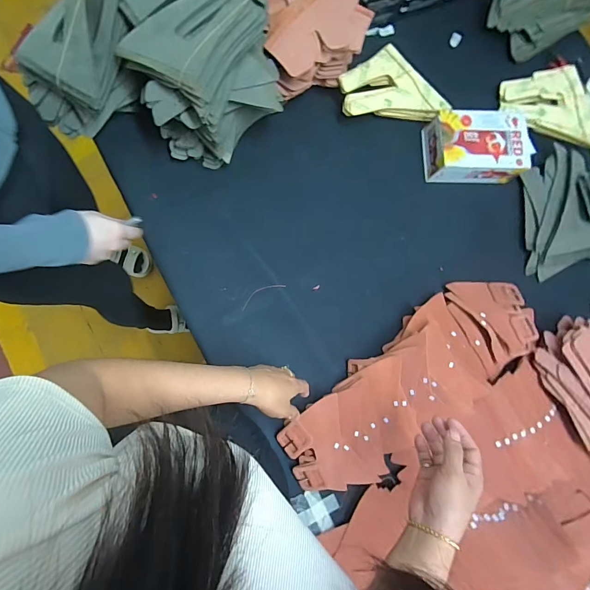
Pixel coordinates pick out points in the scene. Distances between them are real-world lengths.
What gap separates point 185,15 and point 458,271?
0.619 meters

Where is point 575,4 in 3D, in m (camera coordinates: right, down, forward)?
(0.509, -0.538, 0.734)

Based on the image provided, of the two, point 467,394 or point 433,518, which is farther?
point 467,394

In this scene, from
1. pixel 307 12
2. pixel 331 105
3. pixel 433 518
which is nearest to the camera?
pixel 433 518

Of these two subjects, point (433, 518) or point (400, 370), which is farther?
point (400, 370)

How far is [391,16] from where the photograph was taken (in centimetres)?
73.6

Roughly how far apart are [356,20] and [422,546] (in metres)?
0.753

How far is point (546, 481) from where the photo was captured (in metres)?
0.628

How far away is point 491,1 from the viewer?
73.8 centimetres

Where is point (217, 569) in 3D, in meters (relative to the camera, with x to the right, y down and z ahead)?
(-0.039, 0.134, 0.180)

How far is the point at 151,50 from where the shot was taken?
501 millimetres

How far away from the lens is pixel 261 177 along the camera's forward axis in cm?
67.9

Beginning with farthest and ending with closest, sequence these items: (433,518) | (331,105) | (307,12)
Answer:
(331,105), (307,12), (433,518)

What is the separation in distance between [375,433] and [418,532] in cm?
18.7

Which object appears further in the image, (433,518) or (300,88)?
(300,88)

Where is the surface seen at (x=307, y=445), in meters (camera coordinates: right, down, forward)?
(0.014, 0.240, 0.606)

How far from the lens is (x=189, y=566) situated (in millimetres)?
155

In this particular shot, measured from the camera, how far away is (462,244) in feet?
2.389

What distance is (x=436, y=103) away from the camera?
0.719 meters

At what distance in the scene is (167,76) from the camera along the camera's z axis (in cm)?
50.8

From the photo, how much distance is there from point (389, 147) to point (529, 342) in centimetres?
42.6

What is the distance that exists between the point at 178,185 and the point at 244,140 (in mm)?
153

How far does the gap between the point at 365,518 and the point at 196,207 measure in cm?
59.8
